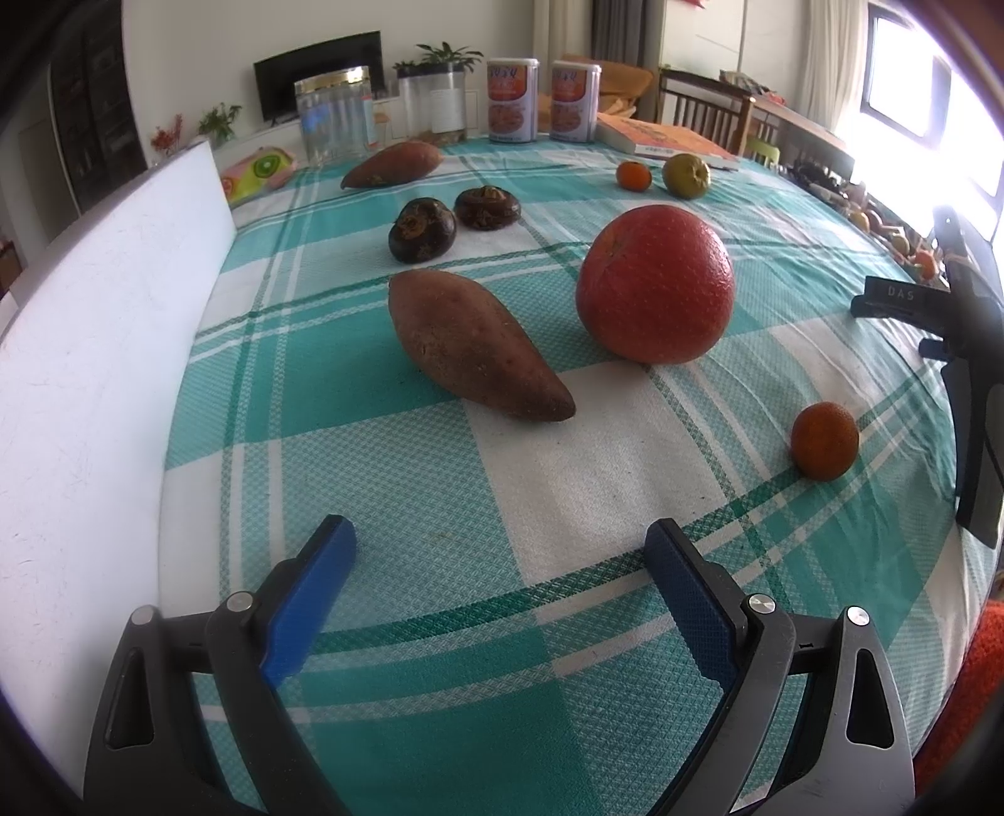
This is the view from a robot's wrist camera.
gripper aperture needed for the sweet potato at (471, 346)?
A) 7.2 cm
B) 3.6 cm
B

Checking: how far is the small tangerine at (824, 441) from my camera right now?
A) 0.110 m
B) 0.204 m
A

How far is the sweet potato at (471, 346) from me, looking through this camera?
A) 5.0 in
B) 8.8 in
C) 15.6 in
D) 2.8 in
A

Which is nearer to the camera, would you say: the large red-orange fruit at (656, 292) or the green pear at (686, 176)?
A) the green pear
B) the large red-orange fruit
B

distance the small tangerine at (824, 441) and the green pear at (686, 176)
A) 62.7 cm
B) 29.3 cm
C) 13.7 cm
B

